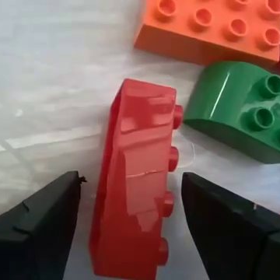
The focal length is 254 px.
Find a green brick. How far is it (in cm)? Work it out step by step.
Location: (248, 109)
Endpoints: (234, 147), (271, 73)
Size in the image = √((271 − 234)² + (147 − 73)²) = 83 px
Physical size ≈ 3.5 cm
Distance from the camera = focal length × physical size ÷ size in the image = 254 × 3.5 ÷ 83 = 10.7 cm
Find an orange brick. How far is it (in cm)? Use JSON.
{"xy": [213, 31], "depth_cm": 10.6}
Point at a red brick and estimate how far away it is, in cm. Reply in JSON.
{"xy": [134, 175], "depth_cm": 8.1}
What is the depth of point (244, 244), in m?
0.069
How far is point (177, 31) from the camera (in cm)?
10.4
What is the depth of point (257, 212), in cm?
6.8
